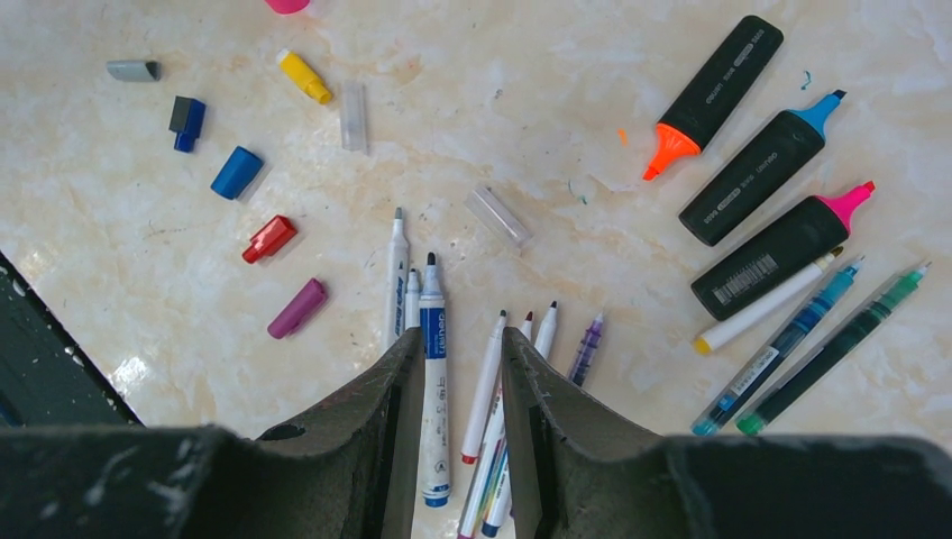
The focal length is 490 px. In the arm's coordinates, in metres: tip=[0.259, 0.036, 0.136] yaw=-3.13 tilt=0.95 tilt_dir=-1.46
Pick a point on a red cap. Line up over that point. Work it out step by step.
Red cap: at (278, 230)
Going straight down, the gripper lands at: (499, 325)
Gap right in the image ≈ -0.130 m
Gap up in the image ≈ 0.056 m
Image right, in the arm's axes = (cos(yaw), sin(yaw)) = (cos(-3.13), sin(-3.13)) = (-1.000, -0.012)
Image up, in the arm's axes = (-sin(yaw), cos(yaw)) = (0.012, -1.000)
Move = gap right * image right + gap up * image up = -0.130 * (-1.000, -0.012) + 0.056 * (0.012, -1.000) = (0.131, -0.054) m
New position = tip + move = (0.259, 0.036) + (0.131, -0.054) = (0.390, -0.018) m
Length of the move = sqrt(0.131^2 + (-0.054)^2) = 0.142 m
Already lined up (within 0.02 m)? 0.142 >= 0.02, so no
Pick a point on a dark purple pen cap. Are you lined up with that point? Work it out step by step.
Dark purple pen cap: at (309, 300)
Going straight down, the gripper lands at: (499, 325)
Gap right in the image ≈ -0.111 m
Gap up in the image ≈ 0.014 m
Image right, in the arm's axes = (cos(yaw), sin(yaw)) = (cos(-3.13), sin(-3.13)) = (-1.000, -0.012)
Image up, in the arm's axes = (-sin(yaw), cos(yaw)) = (0.012, -1.000)
Move = gap right * image right + gap up * image up = -0.111 * (-1.000, -0.012) + 0.014 * (0.012, -1.000) = (0.111, -0.013) m
New position = tip + move = (0.259, 0.036) + (0.111, -0.013) = (0.370, 0.023) m
Length of the move = sqrt(0.111^2 + (-0.013)^2) = 0.112 m
Lined up (within 0.02 m)? 0.112 >= 0.02, so no
